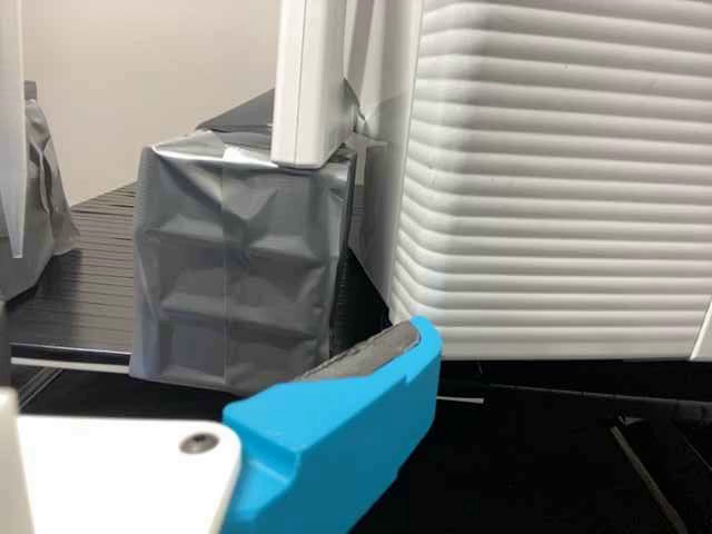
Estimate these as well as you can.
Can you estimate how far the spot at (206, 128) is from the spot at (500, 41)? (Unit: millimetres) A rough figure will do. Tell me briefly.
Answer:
147 mm or so.
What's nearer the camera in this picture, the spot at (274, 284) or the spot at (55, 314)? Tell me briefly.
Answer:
Should be the spot at (274, 284).
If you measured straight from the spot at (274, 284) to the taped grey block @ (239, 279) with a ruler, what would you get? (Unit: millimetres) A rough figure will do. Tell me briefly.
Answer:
Roughly 15 mm in a straight line.
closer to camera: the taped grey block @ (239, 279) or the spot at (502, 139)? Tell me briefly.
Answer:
That's the spot at (502, 139).
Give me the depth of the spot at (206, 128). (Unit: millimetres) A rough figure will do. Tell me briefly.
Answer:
That's 242 mm.
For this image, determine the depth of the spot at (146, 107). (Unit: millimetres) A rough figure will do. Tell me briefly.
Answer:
That's 727 mm.
